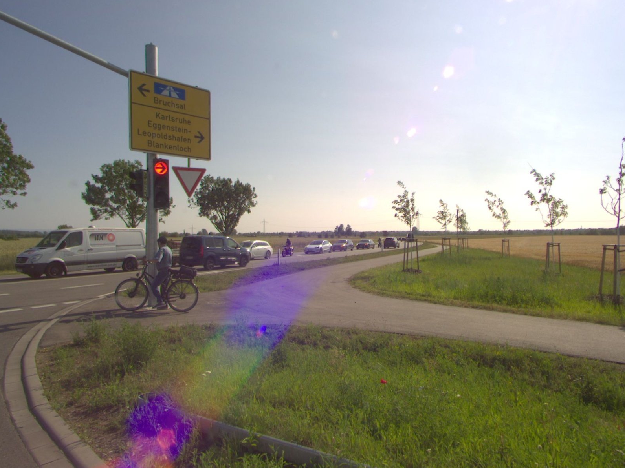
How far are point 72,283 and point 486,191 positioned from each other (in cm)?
3486

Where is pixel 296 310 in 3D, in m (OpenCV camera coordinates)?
(-0.41, 1.83, 9.62)

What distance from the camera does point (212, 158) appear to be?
1018cm

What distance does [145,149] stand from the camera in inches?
354

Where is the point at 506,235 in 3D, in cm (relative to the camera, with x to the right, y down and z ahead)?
(1808, 17, 3608)

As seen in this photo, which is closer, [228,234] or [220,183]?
[220,183]

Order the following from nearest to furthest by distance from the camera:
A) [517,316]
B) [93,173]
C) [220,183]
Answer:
[517,316] < [93,173] < [220,183]

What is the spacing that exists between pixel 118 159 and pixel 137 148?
33461 millimetres

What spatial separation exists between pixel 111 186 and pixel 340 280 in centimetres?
2823

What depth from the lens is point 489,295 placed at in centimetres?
1143

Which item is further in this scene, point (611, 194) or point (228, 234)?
point (228, 234)

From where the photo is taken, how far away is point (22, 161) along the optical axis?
29.0 meters

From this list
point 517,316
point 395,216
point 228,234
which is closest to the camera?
point 517,316

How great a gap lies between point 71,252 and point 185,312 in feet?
40.7

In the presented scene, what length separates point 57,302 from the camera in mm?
9663

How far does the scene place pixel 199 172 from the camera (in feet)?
32.2

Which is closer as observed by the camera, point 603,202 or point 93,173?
point 603,202

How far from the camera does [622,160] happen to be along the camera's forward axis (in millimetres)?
12693

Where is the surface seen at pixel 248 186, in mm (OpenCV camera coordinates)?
(-8342, -5959, 49956)

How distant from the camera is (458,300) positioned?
11.7m

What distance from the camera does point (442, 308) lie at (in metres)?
10.4

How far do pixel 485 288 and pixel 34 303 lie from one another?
45.6 feet

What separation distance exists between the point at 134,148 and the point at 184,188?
1.51m
